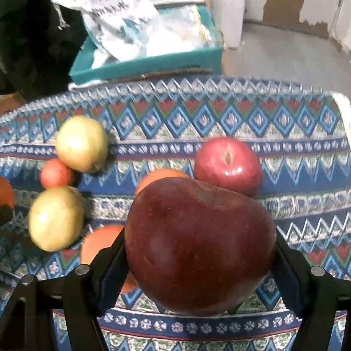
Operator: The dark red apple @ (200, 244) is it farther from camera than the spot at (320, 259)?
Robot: No
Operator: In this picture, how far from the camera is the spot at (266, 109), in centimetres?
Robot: 25.1 cm
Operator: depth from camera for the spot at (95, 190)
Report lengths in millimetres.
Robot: 249 mm
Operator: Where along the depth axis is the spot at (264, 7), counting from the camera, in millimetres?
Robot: 971 mm
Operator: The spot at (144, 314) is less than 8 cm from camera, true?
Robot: No
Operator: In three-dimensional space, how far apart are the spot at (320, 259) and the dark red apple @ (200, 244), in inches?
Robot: 7.3 in
